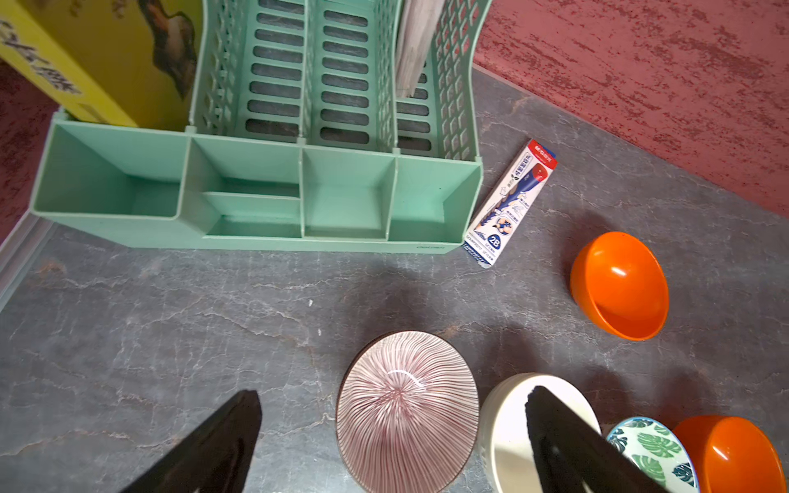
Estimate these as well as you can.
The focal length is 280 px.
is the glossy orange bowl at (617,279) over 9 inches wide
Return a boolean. false
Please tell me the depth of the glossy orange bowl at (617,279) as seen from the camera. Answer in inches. around 13.6 inches
